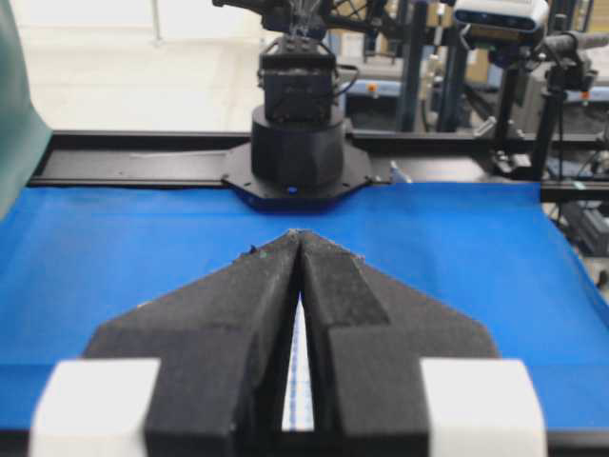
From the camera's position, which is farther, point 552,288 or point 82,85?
point 82,85

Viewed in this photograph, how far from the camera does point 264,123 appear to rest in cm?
76.6

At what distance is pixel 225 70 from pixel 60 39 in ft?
5.099

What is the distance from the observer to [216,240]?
70.7cm

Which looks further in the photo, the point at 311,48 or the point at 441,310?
the point at 311,48

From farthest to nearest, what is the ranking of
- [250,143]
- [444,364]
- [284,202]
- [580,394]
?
[250,143] → [284,202] → [580,394] → [444,364]

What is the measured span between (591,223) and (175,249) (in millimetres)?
2085

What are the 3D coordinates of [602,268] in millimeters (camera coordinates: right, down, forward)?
(1045, 149, 2040)

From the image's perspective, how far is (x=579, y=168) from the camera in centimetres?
87.8

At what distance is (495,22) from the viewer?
0.743 metres

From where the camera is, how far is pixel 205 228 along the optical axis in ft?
2.389

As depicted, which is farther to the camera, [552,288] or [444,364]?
[552,288]

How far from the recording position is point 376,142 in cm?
93.1

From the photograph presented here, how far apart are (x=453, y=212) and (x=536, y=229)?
0.329 ft

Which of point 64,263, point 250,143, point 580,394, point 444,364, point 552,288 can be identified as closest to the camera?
point 444,364

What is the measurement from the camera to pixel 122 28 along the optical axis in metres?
4.754

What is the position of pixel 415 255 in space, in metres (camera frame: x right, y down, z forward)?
(0.136, 0.034, 0.681)

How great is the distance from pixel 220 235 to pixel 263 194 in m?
0.090

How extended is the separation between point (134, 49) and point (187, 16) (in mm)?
484

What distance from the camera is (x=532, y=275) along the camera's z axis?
2.116 ft

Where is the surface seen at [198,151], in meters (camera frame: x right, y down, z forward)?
(-0.144, -0.110, 0.911)

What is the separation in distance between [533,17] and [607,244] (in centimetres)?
149.5

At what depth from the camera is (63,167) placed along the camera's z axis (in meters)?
0.864
